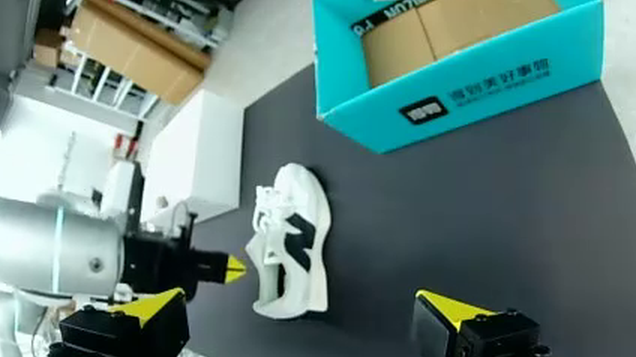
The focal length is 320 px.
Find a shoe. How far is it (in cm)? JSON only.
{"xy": [291, 213], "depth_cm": 54.6}
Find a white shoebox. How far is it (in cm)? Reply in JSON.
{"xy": [195, 153], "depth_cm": 73.4}
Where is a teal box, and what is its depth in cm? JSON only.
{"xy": [548, 56], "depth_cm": 26.3}
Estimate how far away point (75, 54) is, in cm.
348.2
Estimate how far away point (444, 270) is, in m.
0.399
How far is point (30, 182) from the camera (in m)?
3.303
